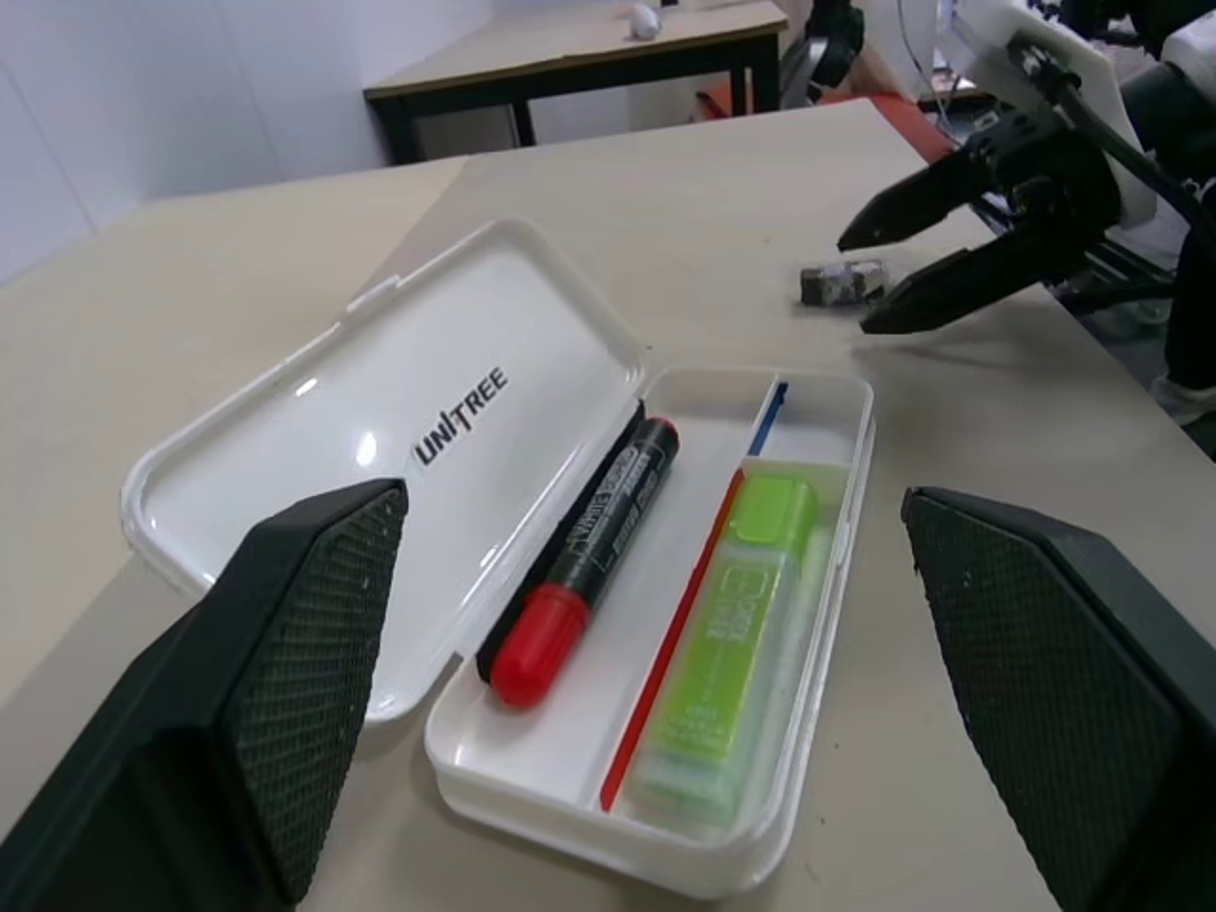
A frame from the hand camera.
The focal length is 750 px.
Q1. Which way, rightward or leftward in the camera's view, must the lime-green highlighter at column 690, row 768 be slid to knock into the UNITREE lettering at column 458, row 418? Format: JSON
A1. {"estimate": "leftward"}

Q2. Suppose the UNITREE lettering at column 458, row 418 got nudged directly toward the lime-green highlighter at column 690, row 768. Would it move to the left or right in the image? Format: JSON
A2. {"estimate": "right"}

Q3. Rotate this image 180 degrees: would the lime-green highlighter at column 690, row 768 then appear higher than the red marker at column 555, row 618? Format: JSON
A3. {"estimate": "yes"}

